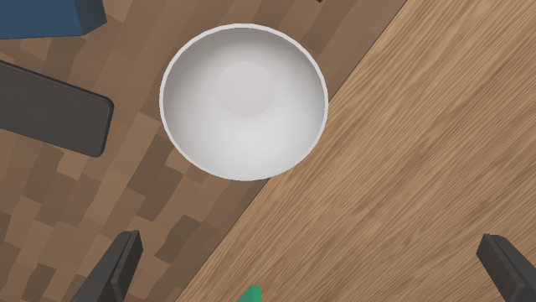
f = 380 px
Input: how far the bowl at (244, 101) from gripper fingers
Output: That's about 0.293 meters.
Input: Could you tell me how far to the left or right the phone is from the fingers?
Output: For the phone: 0.220 meters left.
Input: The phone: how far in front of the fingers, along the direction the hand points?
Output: Approximately 0.267 meters.
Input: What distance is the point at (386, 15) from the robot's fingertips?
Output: Something like 0.304 meters.
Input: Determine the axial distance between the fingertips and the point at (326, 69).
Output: The point at (326, 69): 0.286 meters.
